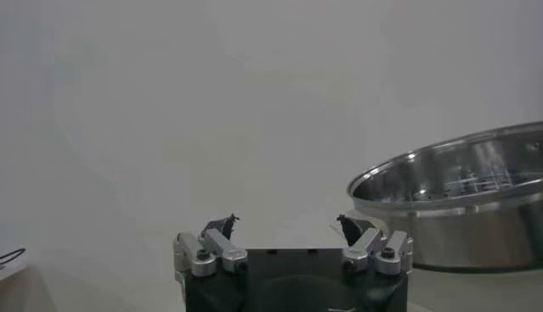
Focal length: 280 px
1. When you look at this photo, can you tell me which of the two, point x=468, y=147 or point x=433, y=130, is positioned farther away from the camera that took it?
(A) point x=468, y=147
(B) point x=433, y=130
B
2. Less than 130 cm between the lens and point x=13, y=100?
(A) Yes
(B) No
A
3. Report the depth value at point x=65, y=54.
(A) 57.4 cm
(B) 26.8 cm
A
